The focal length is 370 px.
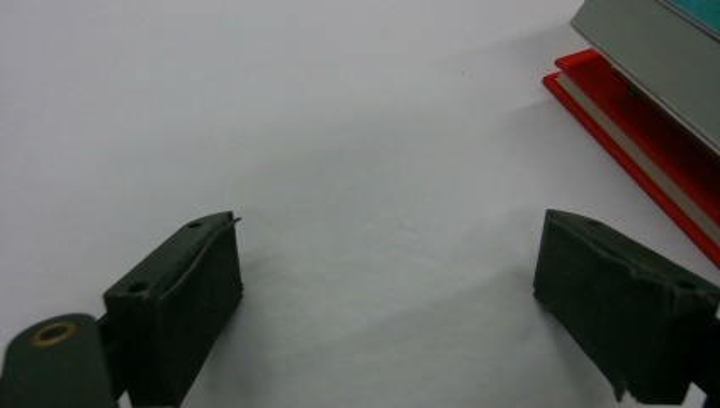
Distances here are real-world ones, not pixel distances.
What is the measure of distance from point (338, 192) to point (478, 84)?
70mm

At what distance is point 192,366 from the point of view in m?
0.067

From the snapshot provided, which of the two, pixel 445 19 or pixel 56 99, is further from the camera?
pixel 445 19

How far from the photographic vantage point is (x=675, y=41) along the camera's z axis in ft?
0.291

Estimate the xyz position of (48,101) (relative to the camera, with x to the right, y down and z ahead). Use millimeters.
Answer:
(-114, -38, 133)

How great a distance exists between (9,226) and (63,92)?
56 mm

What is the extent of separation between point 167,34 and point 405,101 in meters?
0.104

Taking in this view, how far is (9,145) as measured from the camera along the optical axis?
123 mm

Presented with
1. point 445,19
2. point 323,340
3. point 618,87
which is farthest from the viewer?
point 445,19

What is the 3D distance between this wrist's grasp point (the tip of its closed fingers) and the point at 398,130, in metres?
0.037

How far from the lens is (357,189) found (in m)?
0.117

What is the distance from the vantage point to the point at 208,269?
73 millimetres

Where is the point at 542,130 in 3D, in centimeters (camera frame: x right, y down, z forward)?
(6.4, -2.6, 12.8)

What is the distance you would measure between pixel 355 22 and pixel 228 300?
0.413 ft

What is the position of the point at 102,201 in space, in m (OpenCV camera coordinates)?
(-0.080, -0.001, 0.114)

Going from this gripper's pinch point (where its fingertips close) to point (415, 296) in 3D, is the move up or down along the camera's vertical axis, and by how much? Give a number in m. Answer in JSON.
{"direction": "down", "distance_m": 0.018}

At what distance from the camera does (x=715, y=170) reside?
0.351 feet

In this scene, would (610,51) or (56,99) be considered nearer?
(610,51)

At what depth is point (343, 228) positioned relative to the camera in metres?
0.110

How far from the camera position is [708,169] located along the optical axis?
0.107m

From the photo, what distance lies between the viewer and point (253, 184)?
0.117m

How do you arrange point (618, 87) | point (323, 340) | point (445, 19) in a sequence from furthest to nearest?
point (445, 19)
point (618, 87)
point (323, 340)

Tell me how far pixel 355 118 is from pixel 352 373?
0.271 feet

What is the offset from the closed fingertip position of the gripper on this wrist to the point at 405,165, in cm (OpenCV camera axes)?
(0.5, -2.0, 0.7)

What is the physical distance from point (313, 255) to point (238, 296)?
0.90 inches

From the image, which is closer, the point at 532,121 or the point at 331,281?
the point at 331,281

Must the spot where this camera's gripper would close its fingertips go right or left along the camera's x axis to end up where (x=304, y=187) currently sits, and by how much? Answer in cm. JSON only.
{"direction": "left", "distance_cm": 2.7}
